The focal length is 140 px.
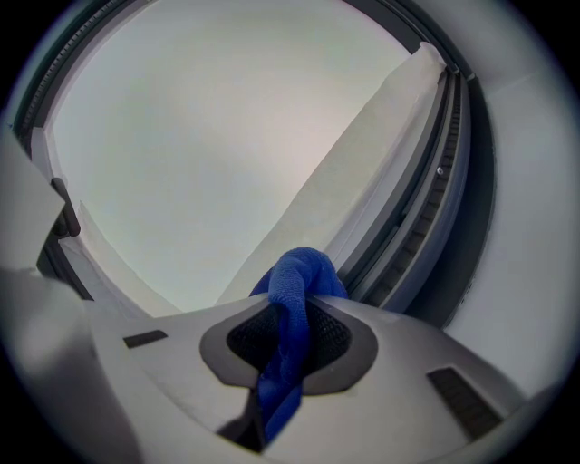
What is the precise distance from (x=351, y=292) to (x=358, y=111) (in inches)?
7.48

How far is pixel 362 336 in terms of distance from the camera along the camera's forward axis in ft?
0.16

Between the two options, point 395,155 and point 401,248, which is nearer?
point 401,248

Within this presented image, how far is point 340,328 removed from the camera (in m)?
0.06

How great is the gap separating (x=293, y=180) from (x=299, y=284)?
3.57 inches

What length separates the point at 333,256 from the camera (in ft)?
0.40

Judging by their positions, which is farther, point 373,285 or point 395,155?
point 395,155

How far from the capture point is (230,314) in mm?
68

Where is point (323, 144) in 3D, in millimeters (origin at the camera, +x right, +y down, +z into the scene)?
(31, -85, 124)

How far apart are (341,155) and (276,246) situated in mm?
115

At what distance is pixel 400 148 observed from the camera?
0.417ft

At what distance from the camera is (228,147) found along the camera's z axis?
0.353ft

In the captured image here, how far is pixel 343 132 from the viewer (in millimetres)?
125

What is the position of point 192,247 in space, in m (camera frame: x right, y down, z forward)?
(-0.099, 0.019, 0.118)

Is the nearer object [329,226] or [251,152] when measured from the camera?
[251,152]

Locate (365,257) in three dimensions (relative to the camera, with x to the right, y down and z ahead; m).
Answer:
(0.059, 0.024, 0.103)

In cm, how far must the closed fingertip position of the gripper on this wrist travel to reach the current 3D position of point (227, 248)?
6.9

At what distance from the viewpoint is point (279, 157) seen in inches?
4.67

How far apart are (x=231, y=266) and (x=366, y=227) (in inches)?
5.32

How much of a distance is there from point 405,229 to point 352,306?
0.229 feet

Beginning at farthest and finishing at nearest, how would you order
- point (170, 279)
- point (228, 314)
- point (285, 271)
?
point (170, 279)
point (285, 271)
point (228, 314)

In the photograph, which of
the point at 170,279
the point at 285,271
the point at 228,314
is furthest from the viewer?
the point at 170,279

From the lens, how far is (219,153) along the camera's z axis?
0.351 feet

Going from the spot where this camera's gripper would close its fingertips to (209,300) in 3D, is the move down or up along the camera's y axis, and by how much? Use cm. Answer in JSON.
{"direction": "down", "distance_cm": 2.9}

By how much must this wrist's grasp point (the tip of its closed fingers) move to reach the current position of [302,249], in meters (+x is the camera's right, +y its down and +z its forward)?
(0.015, -0.036, 0.004)

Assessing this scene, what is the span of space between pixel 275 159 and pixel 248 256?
0.10 metres

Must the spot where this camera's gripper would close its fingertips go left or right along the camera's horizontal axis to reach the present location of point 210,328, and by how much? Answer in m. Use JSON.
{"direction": "left", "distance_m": 0.032}
